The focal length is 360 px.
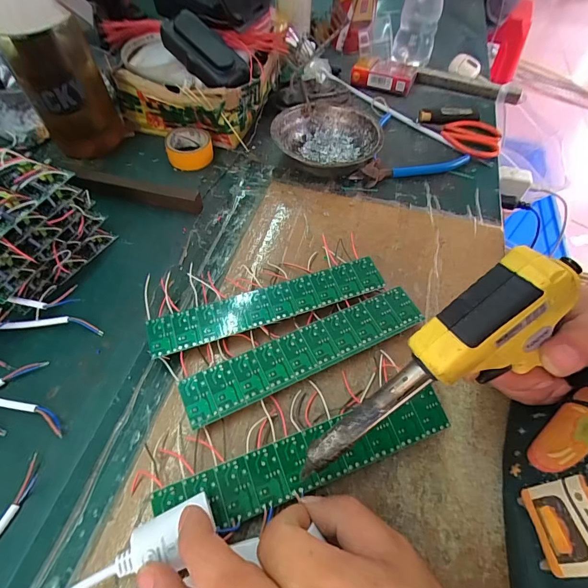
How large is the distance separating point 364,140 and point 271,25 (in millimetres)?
216

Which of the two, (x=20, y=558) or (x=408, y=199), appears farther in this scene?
(x=408, y=199)

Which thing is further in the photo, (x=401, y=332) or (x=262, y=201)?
(x=262, y=201)

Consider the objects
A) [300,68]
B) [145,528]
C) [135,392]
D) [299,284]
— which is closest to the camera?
[145,528]

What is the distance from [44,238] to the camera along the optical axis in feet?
1.023

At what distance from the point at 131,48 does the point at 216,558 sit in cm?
53.4

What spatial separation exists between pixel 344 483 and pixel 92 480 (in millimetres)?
173

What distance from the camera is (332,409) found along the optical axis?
27.3 centimetres

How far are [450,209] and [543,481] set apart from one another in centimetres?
28.8

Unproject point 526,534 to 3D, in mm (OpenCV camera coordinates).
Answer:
(138, 143, 217)

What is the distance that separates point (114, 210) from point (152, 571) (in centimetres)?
33.3

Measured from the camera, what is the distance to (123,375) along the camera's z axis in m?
0.292

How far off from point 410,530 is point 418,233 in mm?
271

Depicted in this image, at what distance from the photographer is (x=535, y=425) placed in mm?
251

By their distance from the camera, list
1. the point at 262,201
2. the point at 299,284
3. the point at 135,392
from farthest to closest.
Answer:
the point at 262,201 > the point at 299,284 > the point at 135,392

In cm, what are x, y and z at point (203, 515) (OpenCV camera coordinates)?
(-4.8, 11.7, 19.3)

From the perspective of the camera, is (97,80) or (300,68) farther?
(300,68)

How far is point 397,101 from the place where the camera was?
1.765 feet

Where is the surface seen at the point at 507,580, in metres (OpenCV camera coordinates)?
(0.129, 0.173, 0.220)

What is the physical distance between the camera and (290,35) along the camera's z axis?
54.5cm

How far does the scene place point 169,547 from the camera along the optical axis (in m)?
0.195

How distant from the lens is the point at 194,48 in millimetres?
410

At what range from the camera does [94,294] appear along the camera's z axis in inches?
13.21
